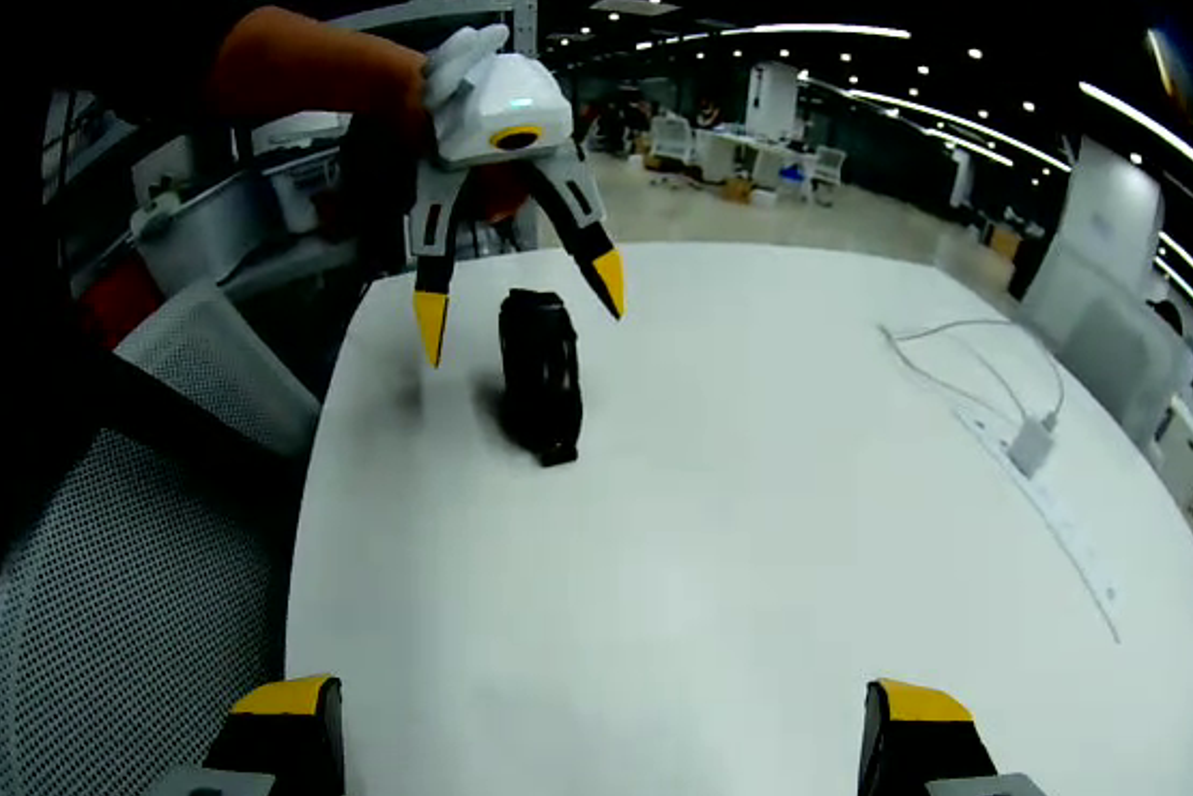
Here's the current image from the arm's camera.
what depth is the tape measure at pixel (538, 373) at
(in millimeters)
275
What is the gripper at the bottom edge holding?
It isn't holding anything.
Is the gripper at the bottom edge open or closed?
Wide open
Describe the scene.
A white table stands in a large office with mesh chairs, desks and ceiling lights in the background. A black object stands on the table, and a person in an orange-brown sleeve holds a white gripper with yellow tips near it. A white cable with a plug lies on the right side of the table.
